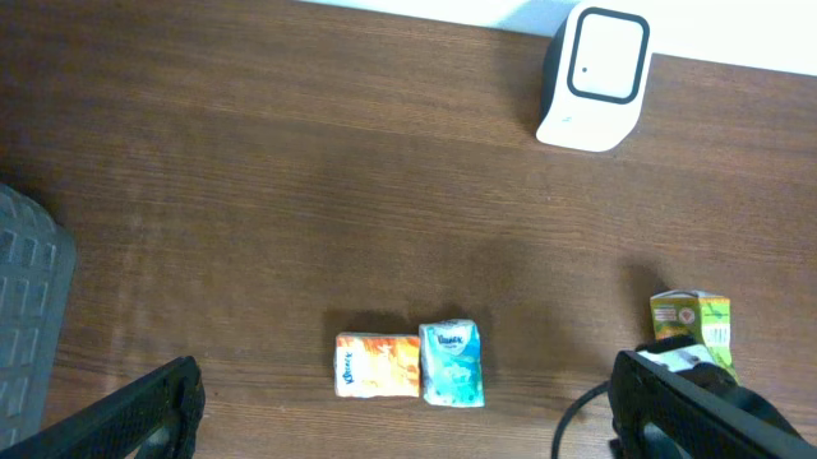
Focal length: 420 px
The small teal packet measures 5.1 centimetres across.
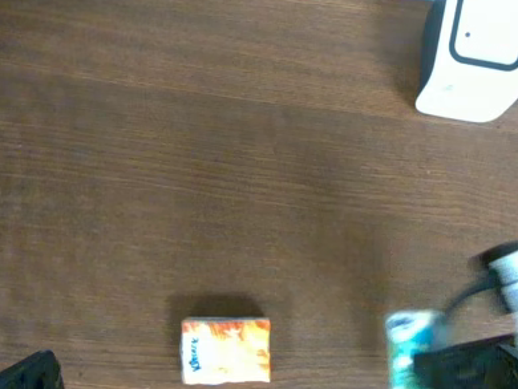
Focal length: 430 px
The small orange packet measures 7.3 centimetres across.
